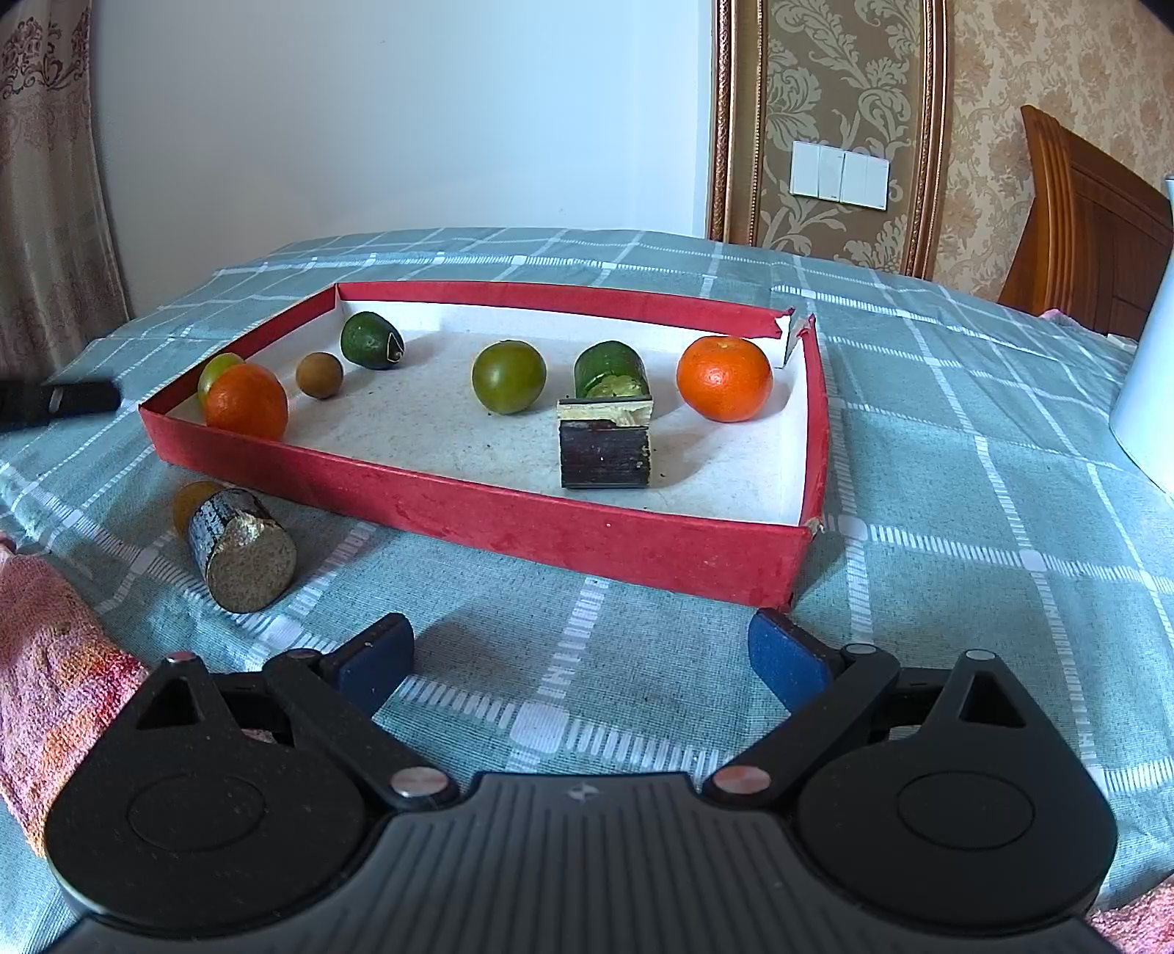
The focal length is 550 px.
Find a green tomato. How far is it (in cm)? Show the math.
Position in the image: (508, 377)
Opposite edges: (471, 377), (546, 377)
Size in pixels = 546 - 471 = 75 px
Actual size ≈ 3.5 cm
Distance from the camera = focal length × actual size / size in pixels = 550 × 3.5 / 75 = 25.7 cm
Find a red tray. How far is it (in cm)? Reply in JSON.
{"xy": [470, 507], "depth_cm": 16.8}
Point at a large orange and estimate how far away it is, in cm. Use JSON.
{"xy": [246, 403], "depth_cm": 21.4}
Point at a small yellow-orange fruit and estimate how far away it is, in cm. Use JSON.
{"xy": [193, 500], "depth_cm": 17.1}
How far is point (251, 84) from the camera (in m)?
0.659
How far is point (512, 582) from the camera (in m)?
0.177
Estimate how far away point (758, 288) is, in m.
0.437
